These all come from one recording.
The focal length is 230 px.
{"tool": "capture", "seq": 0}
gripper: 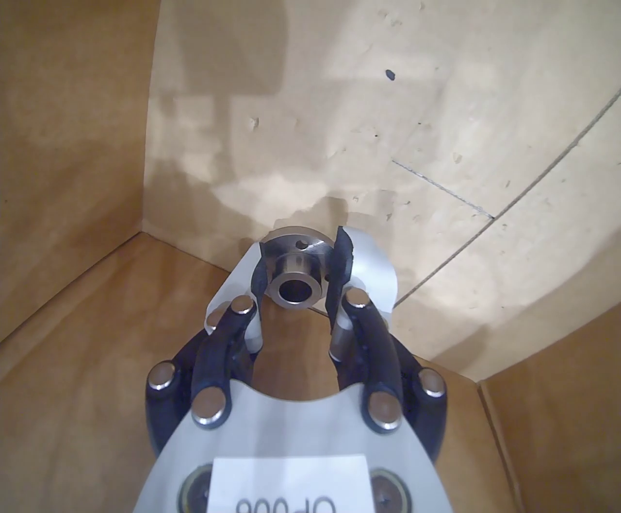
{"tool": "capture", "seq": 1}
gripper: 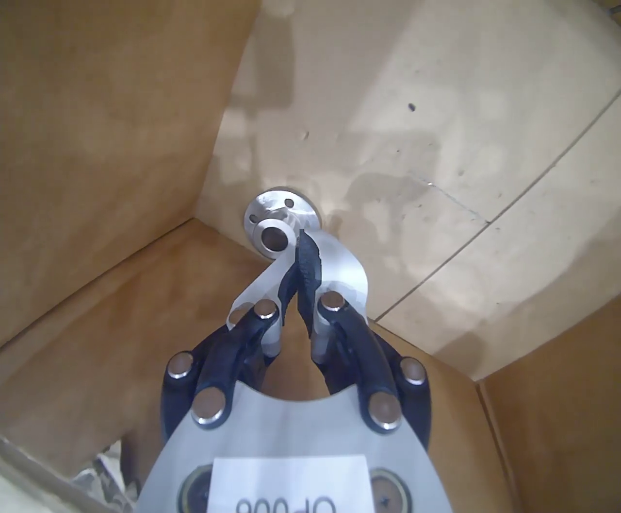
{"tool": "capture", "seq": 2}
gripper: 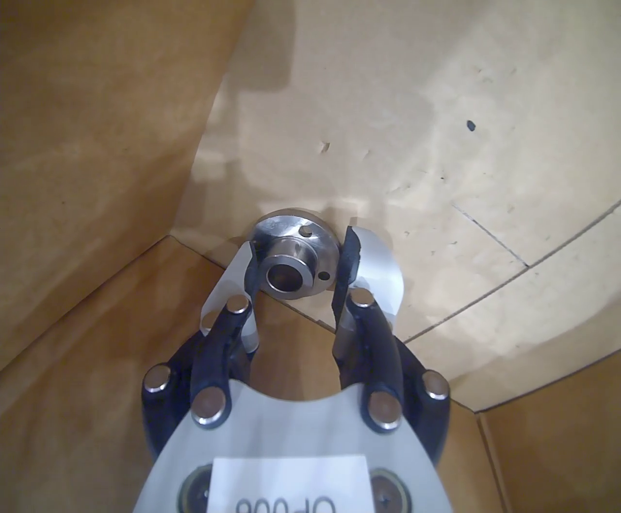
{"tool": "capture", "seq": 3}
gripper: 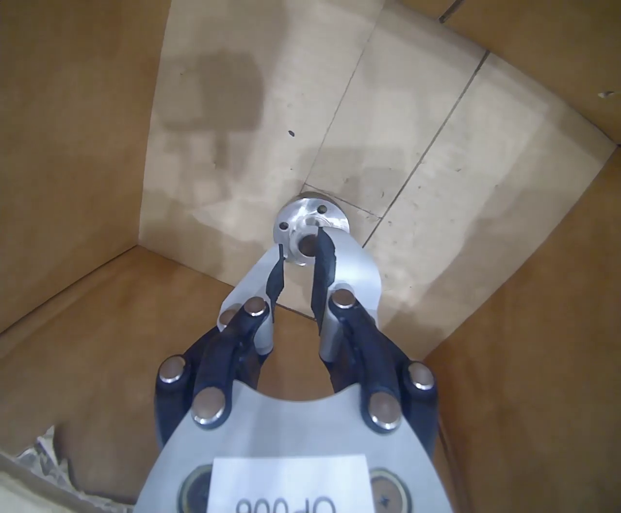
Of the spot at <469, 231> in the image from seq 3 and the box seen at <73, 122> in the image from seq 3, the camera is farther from the spot at <469, 231> in the image from seq 3.
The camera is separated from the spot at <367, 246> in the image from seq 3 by 17.9 cm.
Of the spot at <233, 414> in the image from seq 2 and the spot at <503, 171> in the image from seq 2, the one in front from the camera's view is the spot at <233, 414> in the image from seq 2.
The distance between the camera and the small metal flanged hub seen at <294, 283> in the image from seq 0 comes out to 12.8 cm.
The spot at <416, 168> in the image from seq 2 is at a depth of 10.1 cm.
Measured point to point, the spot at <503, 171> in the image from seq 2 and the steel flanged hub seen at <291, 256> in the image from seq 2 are 10.1 cm apart.
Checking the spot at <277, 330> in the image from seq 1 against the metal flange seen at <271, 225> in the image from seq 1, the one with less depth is the spot at <277, 330> in the image from seq 1.
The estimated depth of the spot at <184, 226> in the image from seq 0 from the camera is 14.2 cm.
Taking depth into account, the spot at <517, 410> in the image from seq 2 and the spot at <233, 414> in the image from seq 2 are 23.7 cm apart.
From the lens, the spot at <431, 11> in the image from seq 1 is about 9.9 cm away.
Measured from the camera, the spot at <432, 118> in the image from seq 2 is 9.0 cm away.
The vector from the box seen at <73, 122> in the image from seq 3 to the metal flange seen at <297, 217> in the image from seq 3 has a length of 12.7 cm.
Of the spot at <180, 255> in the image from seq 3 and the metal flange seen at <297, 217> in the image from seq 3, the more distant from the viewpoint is the spot at <180, 255> in the image from seq 3.
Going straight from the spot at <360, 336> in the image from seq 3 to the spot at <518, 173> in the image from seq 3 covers 16.0 cm.
